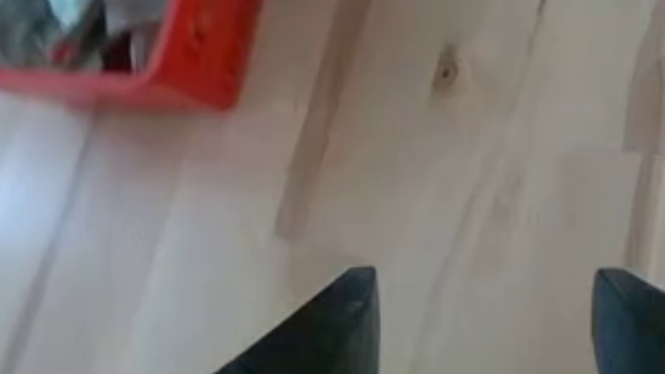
From the lens, the surface at x=588, y=259 is about 20.4 cm away.
Comparing the surface at x=370, y=70 and the surface at x=23, y=130, the more distant object is the surface at x=23, y=130.
From the lens, the surface at x=288, y=7 is about 27.5 cm away.
The depth at the surface at x=227, y=294 is 25.1 cm.
